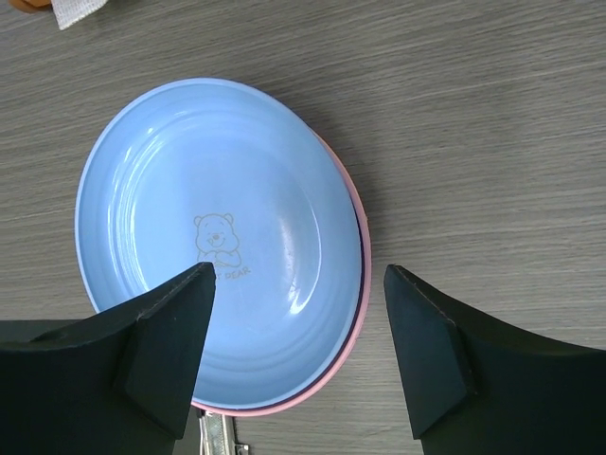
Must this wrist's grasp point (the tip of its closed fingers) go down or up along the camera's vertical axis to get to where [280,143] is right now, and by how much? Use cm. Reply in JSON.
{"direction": "up", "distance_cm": 6.5}

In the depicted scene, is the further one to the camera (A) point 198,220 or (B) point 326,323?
(A) point 198,220

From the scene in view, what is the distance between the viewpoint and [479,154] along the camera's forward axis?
22.7 centimetres

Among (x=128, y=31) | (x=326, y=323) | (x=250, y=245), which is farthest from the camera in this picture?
(x=128, y=31)

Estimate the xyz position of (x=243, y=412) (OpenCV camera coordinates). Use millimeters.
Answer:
(-37, 113, 225)

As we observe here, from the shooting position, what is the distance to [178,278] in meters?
0.123

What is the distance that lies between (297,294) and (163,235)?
102 millimetres

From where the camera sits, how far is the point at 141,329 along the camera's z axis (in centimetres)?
8.3

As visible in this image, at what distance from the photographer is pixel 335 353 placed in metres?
0.203

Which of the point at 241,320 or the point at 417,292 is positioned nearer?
the point at 417,292

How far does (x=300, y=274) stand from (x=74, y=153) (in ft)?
0.728

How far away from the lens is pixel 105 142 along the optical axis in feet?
0.763

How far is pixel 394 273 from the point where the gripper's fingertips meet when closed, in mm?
38

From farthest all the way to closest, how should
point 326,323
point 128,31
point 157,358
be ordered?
point 128,31 → point 326,323 → point 157,358

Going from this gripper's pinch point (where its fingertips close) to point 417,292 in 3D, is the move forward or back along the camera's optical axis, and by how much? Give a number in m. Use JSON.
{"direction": "back", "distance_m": 0.040}

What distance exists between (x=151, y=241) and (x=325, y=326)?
0.135 m

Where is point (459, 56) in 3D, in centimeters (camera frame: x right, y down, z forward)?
(9.5, -10.4, 22.5)

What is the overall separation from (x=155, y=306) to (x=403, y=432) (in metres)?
0.228

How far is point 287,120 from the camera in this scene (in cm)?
19.3

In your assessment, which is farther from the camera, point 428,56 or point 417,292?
point 428,56

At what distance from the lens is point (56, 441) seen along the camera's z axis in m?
0.061

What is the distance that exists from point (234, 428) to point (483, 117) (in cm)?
28.7

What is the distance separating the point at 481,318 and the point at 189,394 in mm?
91

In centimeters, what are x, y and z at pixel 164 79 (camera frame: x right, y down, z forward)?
(-10.5, -11.1, 27.6)

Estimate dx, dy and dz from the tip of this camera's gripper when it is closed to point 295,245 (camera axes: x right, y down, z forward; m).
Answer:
(-0.002, -0.007, 0.075)

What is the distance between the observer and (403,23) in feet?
0.757

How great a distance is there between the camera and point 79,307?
12.50 inches
